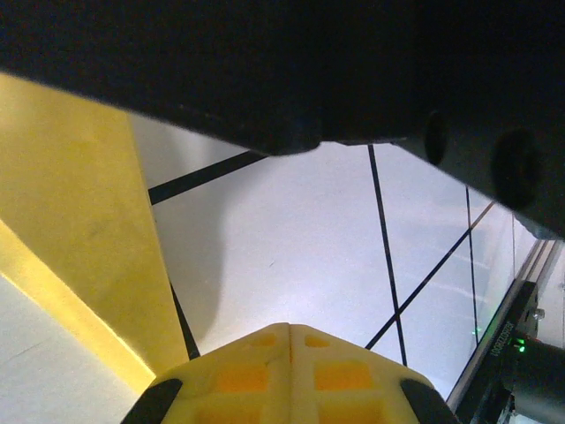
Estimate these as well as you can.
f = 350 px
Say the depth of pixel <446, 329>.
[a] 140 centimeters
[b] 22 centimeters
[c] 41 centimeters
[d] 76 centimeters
[b] 22 centimeters

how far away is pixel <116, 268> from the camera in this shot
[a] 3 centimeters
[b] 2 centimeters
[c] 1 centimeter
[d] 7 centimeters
[d] 7 centimeters

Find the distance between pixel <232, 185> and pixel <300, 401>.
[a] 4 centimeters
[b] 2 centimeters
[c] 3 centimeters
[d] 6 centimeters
[d] 6 centimeters

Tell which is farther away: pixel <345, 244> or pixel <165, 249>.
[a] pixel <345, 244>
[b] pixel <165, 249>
[a] pixel <345, 244>

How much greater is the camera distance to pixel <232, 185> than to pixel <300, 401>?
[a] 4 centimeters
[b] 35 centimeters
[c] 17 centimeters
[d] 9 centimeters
[a] 4 centimeters

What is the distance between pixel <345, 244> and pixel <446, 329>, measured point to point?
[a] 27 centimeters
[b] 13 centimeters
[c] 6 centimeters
[b] 13 centimeters

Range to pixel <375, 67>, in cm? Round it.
4 centimeters

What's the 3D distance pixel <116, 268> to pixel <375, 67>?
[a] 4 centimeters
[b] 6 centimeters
[b] 6 centimeters

